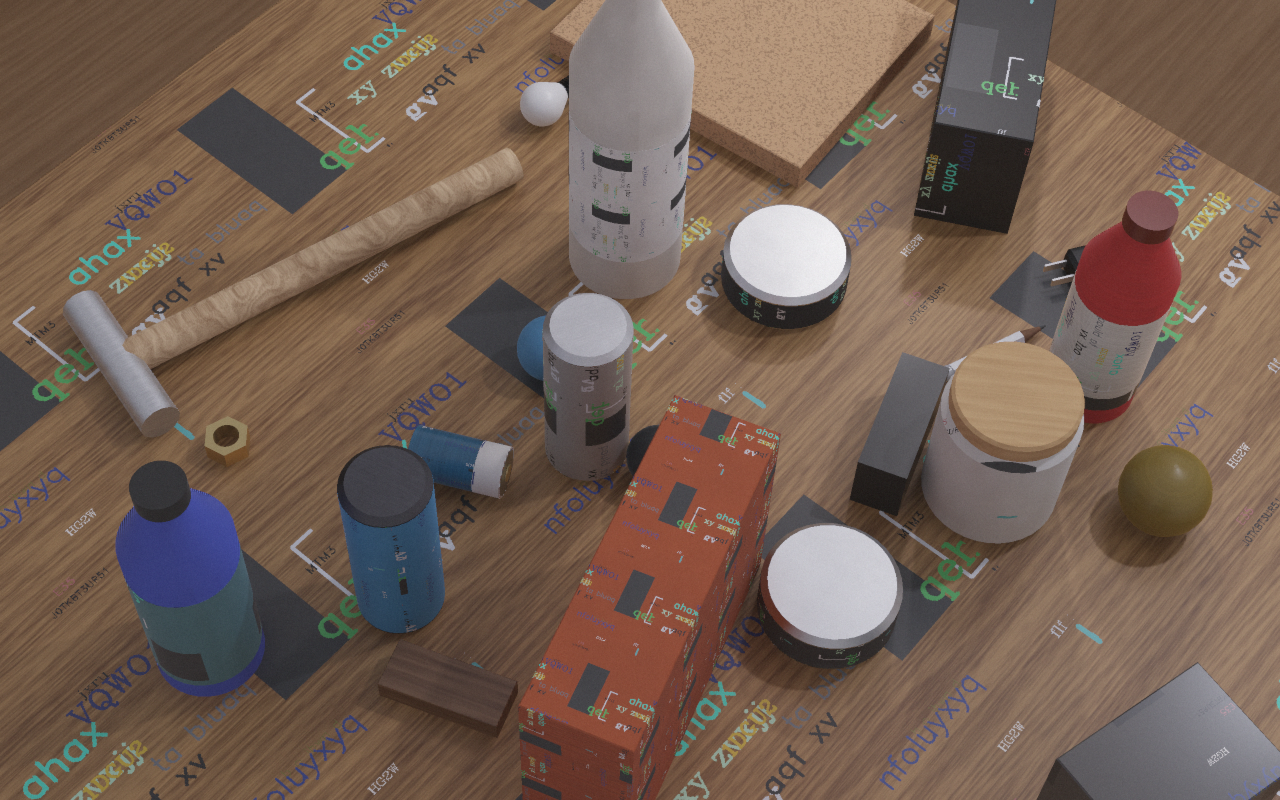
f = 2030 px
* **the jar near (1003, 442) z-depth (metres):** 1.17
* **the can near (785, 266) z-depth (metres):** 1.33
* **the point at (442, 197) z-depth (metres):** 1.37
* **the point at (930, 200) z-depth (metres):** 1.39
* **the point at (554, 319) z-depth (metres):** 1.18
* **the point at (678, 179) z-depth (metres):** 1.28
